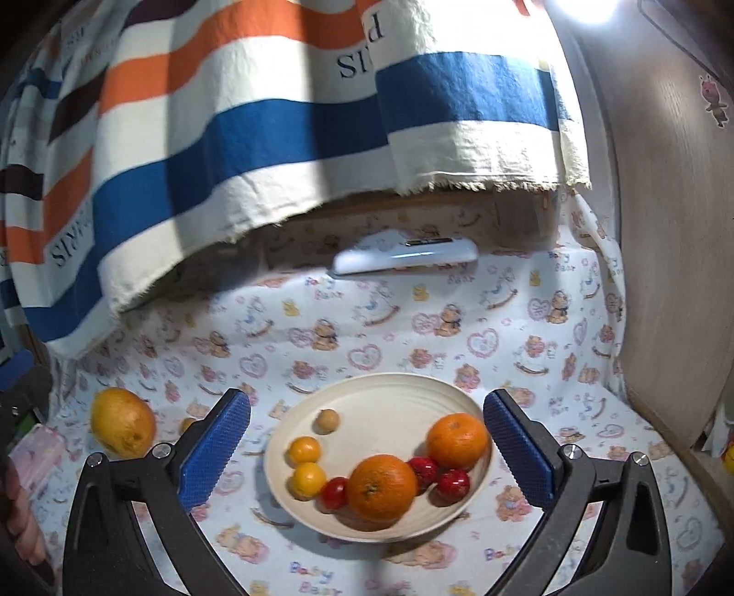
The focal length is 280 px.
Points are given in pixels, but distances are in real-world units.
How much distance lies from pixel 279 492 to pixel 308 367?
0.500 ft

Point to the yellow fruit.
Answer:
(123, 422)

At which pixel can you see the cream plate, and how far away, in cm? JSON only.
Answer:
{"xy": [390, 395], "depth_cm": 29.1}

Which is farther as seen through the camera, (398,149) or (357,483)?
(398,149)

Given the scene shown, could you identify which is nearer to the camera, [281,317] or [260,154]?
[260,154]

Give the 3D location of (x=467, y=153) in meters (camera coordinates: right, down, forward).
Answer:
(0.075, -0.116, 0.176)

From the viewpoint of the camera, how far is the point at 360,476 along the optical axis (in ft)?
0.542

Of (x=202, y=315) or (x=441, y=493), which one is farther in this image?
(x=202, y=315)

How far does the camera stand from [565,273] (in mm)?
259

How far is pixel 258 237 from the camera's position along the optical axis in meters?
0.308

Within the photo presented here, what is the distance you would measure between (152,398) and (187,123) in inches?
14.85

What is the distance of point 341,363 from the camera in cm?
30.7

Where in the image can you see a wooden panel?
[674, 230]

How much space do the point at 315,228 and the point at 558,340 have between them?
0.347m

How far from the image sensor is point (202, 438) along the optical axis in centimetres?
6.8

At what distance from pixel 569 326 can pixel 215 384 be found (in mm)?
437

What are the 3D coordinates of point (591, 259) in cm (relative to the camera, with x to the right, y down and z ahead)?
(27.0, -6.0, 25.6)

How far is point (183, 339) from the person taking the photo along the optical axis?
0.979 feet

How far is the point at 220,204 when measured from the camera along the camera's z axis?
0.659 ft

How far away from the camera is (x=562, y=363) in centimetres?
25.9
